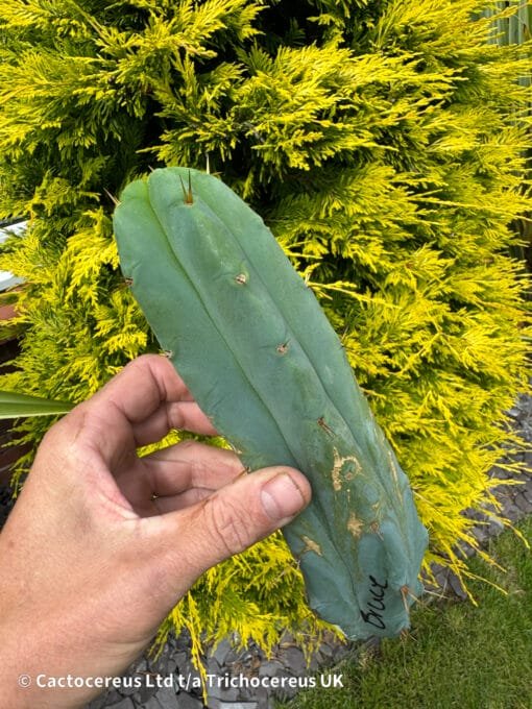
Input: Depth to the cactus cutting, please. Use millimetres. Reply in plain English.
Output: Roughly 317 millimeters from the viewpoint.
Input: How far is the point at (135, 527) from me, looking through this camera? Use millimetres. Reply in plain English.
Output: The depth is 337 millimeters.
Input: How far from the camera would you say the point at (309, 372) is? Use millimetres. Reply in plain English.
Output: That's 314 millimeters.
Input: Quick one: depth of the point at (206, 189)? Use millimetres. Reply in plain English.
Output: Roughly 305 millimeters from the viewpoint.
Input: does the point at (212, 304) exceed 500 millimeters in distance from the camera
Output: nope
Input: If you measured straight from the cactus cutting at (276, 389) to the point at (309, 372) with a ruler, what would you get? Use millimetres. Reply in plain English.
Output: Around 14 millimeters, point to point.
